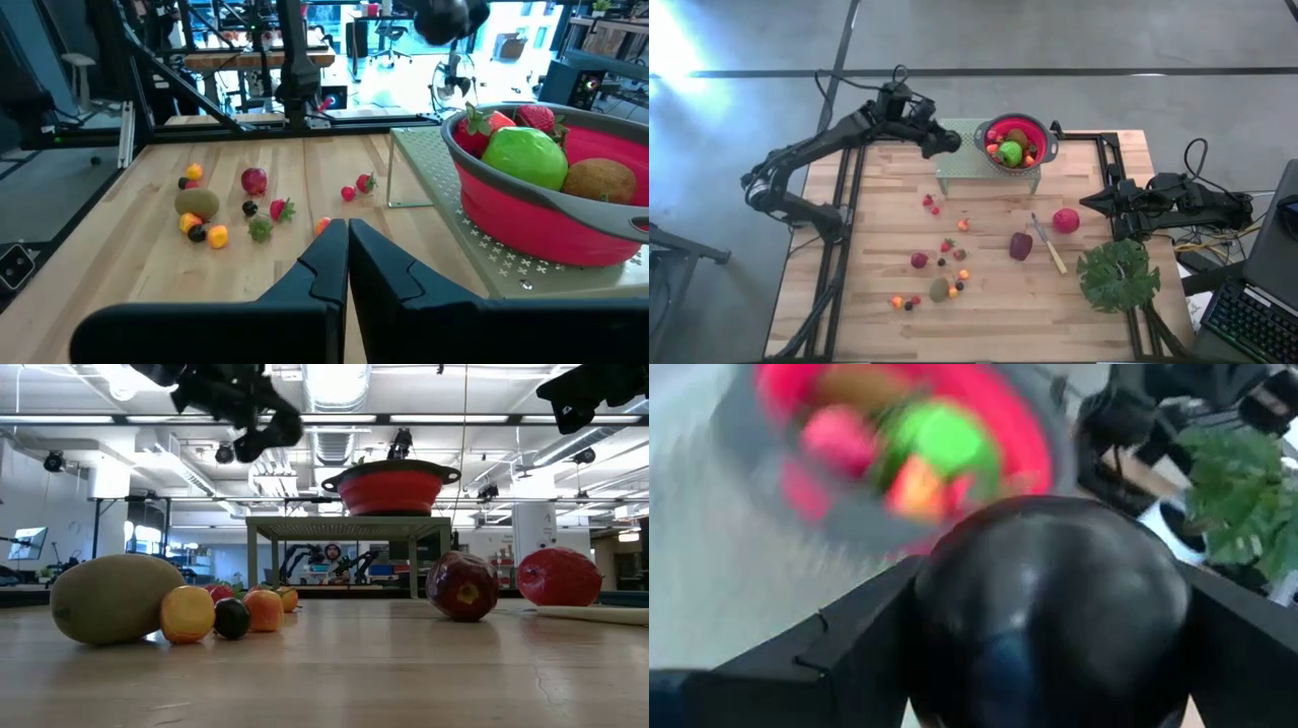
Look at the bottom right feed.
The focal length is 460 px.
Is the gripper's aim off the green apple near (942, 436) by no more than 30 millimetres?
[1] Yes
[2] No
2
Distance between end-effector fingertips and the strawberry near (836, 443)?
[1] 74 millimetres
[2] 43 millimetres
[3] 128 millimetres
3
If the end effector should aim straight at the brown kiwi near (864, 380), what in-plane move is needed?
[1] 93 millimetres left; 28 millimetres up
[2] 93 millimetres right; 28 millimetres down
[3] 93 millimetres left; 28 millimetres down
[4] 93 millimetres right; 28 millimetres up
1
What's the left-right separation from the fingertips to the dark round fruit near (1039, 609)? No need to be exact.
4 millimetres left
